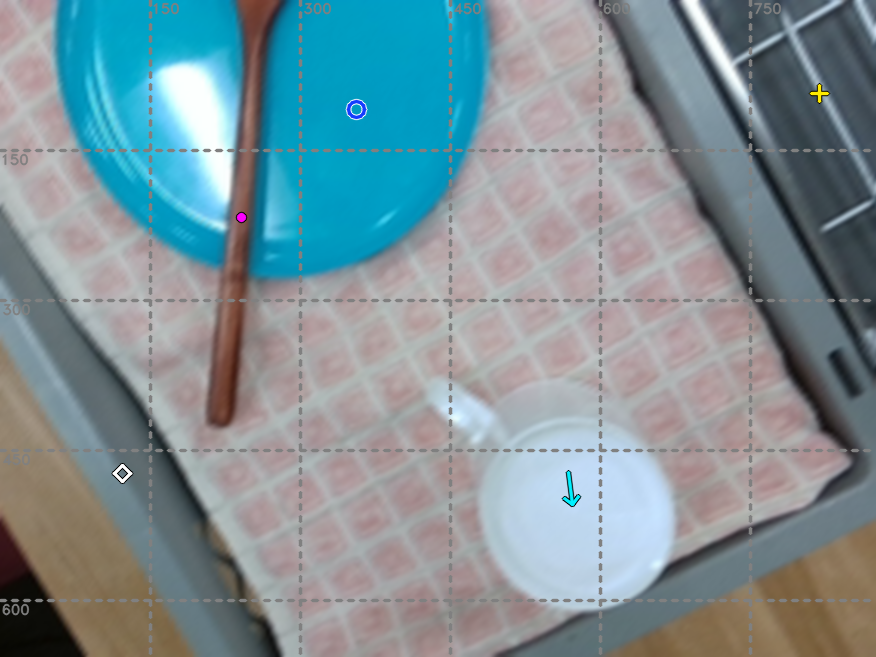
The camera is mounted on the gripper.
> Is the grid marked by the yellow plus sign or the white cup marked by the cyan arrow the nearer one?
The white cup
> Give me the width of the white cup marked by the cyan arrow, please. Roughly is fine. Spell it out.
Sixty-one millimetres
